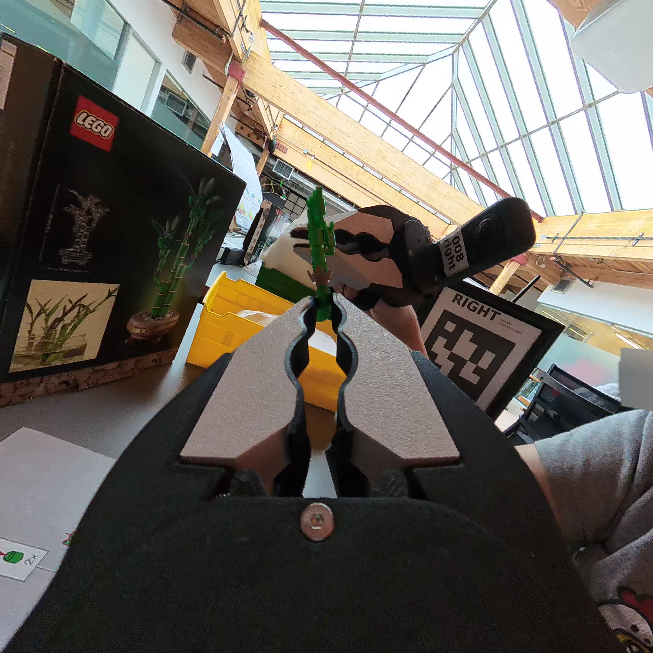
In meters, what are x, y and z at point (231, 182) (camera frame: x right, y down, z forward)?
(-0.107, -0.163, 0.320)

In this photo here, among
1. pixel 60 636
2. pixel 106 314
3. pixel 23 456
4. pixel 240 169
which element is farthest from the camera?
pixel 240 169

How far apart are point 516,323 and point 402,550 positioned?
632 millimetres

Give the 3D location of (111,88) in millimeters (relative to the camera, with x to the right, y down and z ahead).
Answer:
(-3531, -3924, 4645)

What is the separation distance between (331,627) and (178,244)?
0.332m

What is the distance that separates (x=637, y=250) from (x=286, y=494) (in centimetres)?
666.5

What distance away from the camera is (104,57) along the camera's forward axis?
4269 millimetres

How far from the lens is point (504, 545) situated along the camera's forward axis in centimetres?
4.9

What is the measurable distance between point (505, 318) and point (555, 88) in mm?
6982

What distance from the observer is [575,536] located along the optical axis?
0.302 meters

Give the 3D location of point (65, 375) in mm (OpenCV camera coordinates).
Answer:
(-247, 46, 270)

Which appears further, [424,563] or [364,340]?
[364,340]

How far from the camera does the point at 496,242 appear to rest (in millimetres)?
229

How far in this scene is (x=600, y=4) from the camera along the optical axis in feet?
4.965

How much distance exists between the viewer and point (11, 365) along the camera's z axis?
22.8 centimetres

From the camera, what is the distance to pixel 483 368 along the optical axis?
0.598m

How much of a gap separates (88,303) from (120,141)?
0.451ft

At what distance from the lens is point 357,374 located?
0.087 m

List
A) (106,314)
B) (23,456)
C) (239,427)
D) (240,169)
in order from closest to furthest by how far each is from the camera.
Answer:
1. (239,427)
2. (23,456)
3. (106,314)
4. (240,169)

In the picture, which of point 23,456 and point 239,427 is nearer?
point 239,427

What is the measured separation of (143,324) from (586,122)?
24.124 ft

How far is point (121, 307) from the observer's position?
282mm

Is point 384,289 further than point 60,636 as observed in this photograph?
Yes
